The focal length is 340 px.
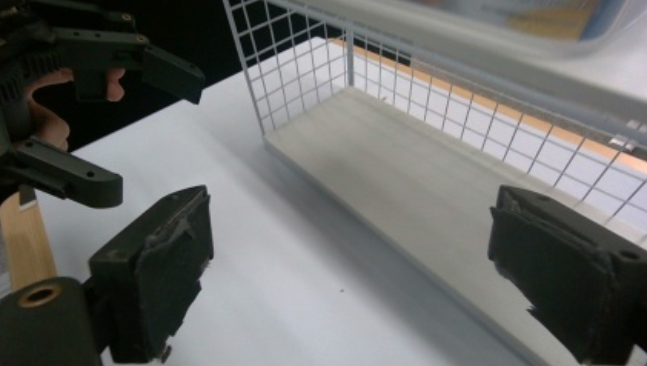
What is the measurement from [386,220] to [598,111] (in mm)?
208

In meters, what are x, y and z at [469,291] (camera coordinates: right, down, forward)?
(0.115, 0.085, 0.262)

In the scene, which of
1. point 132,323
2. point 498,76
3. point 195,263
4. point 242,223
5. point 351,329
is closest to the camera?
point 132,323

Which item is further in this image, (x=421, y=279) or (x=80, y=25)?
(x=421, y=279)

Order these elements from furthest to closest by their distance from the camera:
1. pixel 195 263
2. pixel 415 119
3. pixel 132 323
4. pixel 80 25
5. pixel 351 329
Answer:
pixel 415 119, pixel 351 329, pixel 80 25, pixel 195 263, pixel 132 323

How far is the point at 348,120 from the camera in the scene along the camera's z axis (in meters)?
0.420

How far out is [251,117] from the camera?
47.1cm

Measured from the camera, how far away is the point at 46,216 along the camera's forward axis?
0.387 m

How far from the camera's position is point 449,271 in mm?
274

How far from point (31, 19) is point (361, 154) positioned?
0.287 metres

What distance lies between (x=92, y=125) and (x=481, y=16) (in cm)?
121.1

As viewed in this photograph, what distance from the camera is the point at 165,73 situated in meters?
0.216

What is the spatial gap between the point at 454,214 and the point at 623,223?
0.138 m

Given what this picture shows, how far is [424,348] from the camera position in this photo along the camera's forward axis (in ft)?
0.827

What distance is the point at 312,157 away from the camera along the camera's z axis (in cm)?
38.2

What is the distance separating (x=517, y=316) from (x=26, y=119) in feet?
1.090

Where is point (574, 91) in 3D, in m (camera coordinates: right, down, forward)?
(0.093, -0.034, 0.123)

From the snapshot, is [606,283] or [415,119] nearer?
[606,283]

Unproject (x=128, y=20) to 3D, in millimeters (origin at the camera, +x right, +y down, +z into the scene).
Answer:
(-127, -105, 214)

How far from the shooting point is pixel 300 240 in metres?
0.328

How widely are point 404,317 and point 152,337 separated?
0.790ft

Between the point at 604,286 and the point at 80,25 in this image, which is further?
the point at 80,25

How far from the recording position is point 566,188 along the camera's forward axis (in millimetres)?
330
